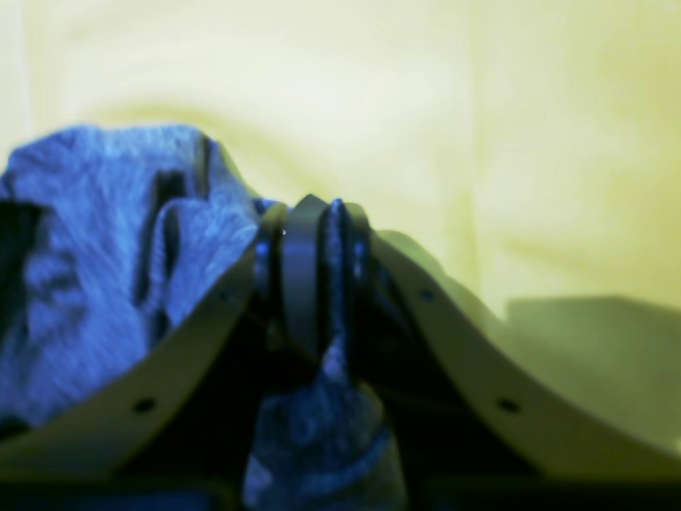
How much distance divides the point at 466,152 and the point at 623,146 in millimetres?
43

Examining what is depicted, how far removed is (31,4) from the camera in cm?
23.9

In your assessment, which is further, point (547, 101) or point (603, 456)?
point (547, 101)

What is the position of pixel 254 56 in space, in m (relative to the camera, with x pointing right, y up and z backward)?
(-0.035, 0.080, -0.170)

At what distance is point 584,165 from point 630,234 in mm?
23

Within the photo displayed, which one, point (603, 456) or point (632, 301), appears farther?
point (632, 301)

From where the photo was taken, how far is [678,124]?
0.358 feet

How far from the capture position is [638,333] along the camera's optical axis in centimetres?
11.6

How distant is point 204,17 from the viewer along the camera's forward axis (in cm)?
18.1

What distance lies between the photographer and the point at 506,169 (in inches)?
5.10

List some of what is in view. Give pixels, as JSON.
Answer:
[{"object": "T-shirt", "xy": [90, 264]}]

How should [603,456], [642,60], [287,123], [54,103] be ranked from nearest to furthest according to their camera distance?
[603,456]
[642,60]
[287,123]
[54,103]

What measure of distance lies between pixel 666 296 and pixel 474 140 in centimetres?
7.0

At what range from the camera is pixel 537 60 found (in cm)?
12.4

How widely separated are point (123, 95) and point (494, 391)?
218 mm

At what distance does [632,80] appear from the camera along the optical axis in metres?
0.114

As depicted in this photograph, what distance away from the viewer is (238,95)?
0.175 metres

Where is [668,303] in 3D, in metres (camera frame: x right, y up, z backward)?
(0.090, -0.013, -0.112)
